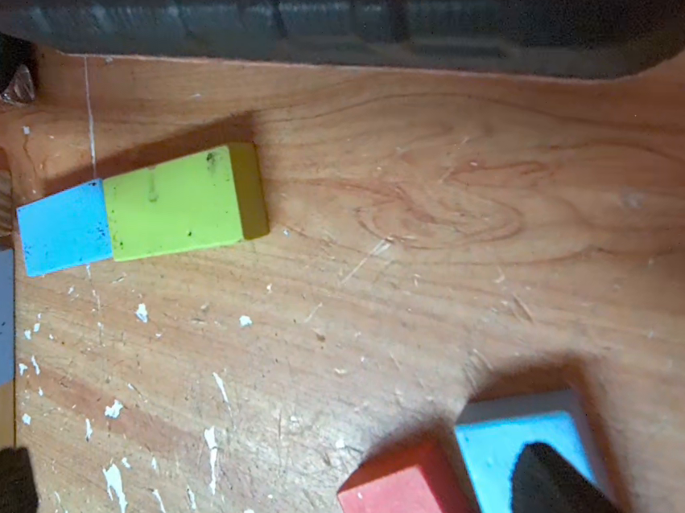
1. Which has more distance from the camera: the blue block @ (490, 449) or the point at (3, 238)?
I'd go with the point at (3, 238).
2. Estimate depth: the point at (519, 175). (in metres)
It's roughly 0.144 m from the lens.
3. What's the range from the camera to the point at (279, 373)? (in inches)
I'd say 7.4 in.
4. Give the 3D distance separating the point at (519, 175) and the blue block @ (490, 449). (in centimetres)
Just about 6.3 cm.
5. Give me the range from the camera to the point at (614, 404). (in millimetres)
About 145 mm.
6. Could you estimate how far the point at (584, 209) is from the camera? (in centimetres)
The camera is 14.0 cm from the point at (584, 209).
